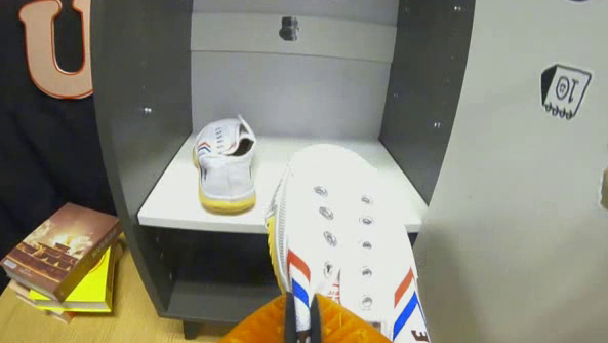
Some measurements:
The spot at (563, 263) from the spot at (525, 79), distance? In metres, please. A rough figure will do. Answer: They're about 0.16 metres apart.
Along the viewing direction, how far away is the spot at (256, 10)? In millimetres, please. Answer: That's 508 millimetres.
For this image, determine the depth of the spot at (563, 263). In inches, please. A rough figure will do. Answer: Looks like 7 inches.
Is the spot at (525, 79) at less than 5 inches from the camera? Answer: Nope
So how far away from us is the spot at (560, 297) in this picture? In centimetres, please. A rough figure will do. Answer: Roughly 16 centimetres from the viewpoint.
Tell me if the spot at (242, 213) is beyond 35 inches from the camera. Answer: Nope
